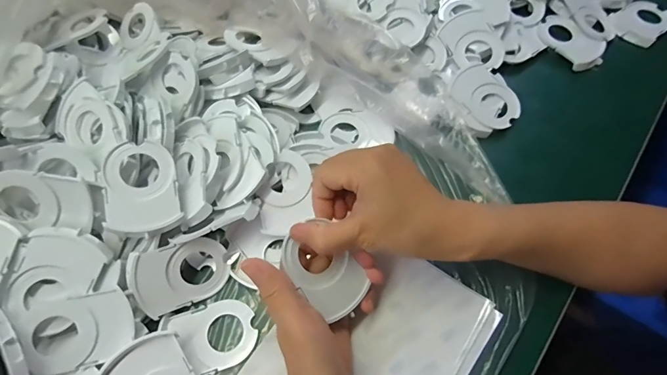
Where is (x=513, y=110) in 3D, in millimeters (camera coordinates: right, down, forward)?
(188, -81, 405)

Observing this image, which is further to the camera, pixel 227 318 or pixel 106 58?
pixel 106 58

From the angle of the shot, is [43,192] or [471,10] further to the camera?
[471,10]

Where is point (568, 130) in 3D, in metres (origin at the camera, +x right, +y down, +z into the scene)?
(0.244, -0.060, 0.402)

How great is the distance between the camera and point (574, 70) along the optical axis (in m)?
0.439

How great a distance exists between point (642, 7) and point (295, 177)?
482mm

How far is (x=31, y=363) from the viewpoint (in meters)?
0.286

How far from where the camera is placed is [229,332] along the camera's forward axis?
32.9 cm

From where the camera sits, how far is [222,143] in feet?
1.175

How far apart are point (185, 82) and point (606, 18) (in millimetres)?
491

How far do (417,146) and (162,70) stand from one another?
26.3 cm

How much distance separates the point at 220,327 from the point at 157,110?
199mm

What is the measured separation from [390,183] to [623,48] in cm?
39.5

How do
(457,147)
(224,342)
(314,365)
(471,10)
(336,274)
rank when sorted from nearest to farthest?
(314,365) → (336,274) → (224,342) → (457,147) → (471,10)

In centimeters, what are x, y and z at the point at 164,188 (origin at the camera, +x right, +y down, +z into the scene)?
(-14.2, 0.1, 32.5)

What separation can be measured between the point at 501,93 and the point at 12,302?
0.474 metres

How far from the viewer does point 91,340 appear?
0.301 m

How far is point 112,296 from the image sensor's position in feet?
0.992

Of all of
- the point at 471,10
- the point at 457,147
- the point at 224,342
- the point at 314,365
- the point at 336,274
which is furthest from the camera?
the point at 471,10

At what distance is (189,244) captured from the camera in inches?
12.98

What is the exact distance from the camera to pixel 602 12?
1.536 feet

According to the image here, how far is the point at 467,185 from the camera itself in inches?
14.55

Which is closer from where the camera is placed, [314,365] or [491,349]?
[314,365]
